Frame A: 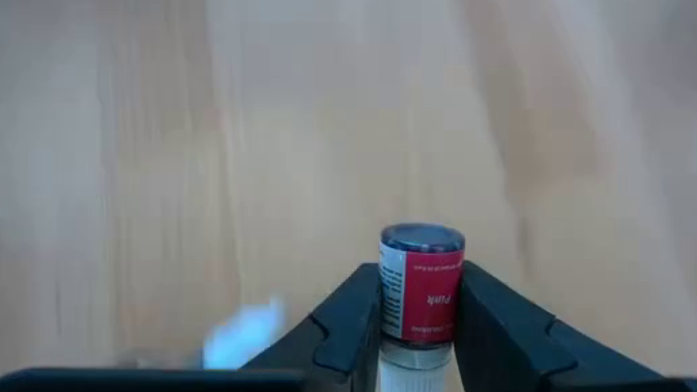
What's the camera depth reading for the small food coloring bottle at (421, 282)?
About 8.6cm.
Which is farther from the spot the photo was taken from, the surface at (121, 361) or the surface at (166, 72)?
The surface at (166, 72) lies farther out.
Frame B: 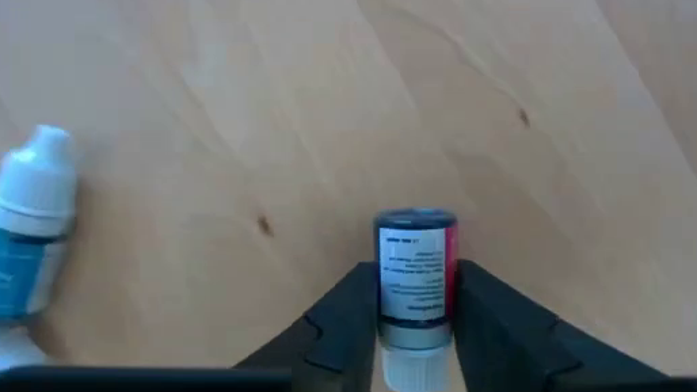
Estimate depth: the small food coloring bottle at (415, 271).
About 9.0cm.
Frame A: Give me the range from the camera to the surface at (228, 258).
15.7cm, roughly.
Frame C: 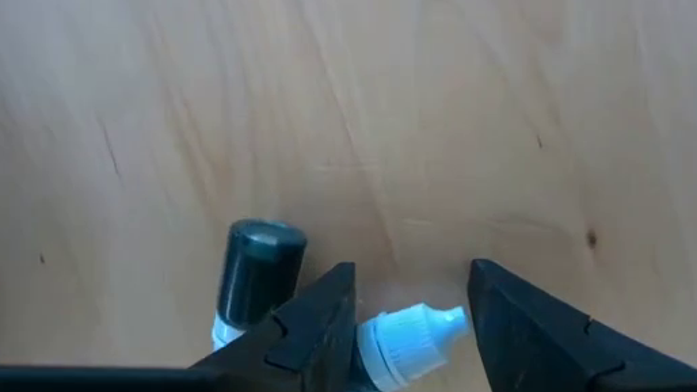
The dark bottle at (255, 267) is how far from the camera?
The camera is 10.1cm from the dark bottle at (255, 267).
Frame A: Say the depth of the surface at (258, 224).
About 15.9cm from the camera.
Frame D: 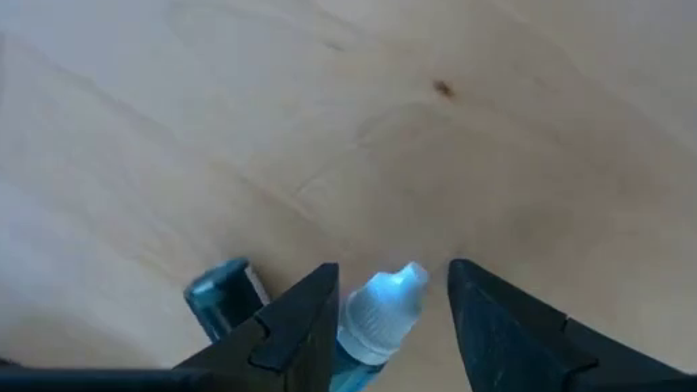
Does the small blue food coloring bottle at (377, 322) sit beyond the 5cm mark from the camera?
yep
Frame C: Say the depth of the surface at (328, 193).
The camera is 11.5cm from the surface at (328, 193).
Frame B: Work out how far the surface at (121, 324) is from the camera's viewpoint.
About 12.2cm from the camera.
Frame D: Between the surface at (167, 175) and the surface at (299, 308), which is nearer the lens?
Closer: the surface at (299, 308)
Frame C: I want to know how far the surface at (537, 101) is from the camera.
Approximately 10.3cm.
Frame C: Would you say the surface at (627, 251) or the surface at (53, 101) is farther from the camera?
The farther one is the surface at (53, 101).
